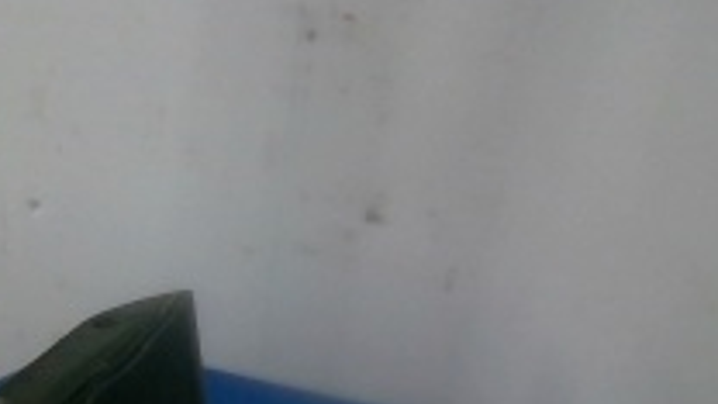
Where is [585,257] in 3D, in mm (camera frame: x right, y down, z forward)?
(92, 22, 294)

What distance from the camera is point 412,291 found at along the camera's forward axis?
31.5 cm

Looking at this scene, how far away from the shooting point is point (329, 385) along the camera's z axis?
331mm

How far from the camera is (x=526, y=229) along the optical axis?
0.981 feet

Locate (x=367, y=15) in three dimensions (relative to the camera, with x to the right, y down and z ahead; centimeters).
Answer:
(0.5, -7.2, 30.4)

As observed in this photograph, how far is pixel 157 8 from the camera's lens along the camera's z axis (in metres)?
0.326

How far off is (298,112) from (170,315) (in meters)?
0.233

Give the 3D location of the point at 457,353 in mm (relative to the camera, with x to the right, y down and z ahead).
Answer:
(42, 65, 314)

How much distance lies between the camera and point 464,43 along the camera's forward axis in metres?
0.295

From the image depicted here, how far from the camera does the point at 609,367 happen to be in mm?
298

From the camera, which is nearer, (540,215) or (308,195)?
(540,215)

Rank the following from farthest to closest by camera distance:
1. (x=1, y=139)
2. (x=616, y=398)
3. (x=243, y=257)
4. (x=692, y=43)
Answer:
(x=1, y=139)
(x=243, y=257)
(x=616, y=398)
(x=692, y=43)

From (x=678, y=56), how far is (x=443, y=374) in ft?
0.524

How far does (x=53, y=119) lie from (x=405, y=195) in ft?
0.512

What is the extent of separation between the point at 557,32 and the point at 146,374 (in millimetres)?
240

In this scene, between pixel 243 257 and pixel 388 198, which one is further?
pixel 243 257

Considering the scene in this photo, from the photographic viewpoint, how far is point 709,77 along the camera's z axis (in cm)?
27.3

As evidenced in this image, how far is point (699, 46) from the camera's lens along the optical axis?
0.273 meters

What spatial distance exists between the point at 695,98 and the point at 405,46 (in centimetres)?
11.4

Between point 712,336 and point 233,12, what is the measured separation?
23.4cm

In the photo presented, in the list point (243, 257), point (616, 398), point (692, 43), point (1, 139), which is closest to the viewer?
point (692, 43)

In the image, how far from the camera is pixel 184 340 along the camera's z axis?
3.62 inches

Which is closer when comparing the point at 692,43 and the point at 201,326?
the point at 692,43
